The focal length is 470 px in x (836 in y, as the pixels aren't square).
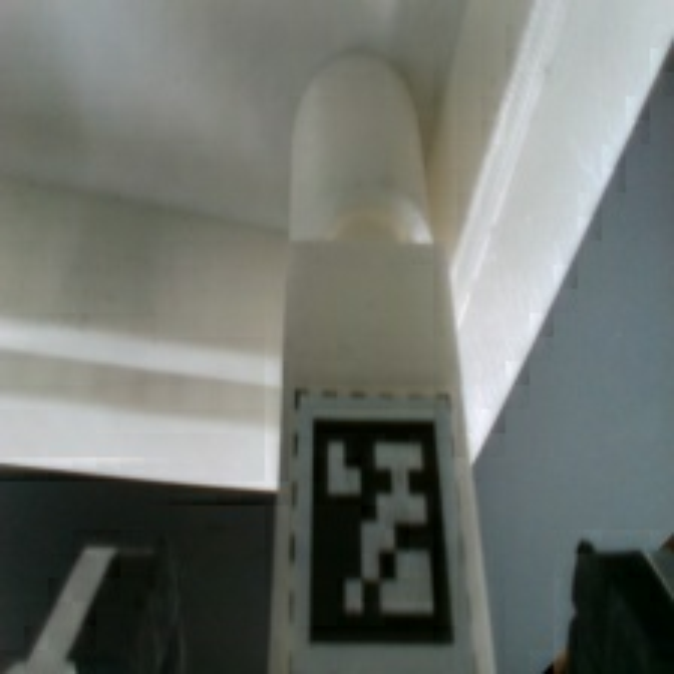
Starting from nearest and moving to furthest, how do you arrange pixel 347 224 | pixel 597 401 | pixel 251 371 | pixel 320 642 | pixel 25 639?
1. pixel 320 642
2. pixel 347 224
3. pixel 251 371
4. pixel 597 401
5. pixel 25 639

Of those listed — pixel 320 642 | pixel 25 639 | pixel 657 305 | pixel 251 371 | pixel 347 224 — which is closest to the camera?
pixel 320 642

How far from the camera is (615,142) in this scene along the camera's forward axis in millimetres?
96

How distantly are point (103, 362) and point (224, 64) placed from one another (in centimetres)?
5.5

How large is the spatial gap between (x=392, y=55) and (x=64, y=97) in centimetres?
8.0

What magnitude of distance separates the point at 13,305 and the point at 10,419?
0.078ft

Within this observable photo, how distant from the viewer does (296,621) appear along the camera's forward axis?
0.07m

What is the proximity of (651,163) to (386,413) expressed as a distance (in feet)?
0.34

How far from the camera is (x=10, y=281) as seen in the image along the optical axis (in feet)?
0.38

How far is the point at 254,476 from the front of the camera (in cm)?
14.6

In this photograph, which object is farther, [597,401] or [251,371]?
[597,401]

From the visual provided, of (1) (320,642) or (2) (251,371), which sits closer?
(1) (320,642)

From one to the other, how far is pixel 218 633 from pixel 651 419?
0.23m

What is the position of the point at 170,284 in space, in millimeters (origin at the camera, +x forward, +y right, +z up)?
(125, -45, 7)

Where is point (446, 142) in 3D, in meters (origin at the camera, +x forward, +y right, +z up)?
(0.115, 0.025, 0.026)

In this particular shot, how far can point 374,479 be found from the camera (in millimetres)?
79

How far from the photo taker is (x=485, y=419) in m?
0.14

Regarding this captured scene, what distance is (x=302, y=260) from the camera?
3.68 inches

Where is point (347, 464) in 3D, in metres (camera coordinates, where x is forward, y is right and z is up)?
(0.079, 0.001, -0.013)

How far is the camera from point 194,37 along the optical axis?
0.11 metres

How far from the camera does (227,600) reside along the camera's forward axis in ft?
0.84

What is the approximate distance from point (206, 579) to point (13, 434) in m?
0.13

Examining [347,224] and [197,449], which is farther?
[197,449]
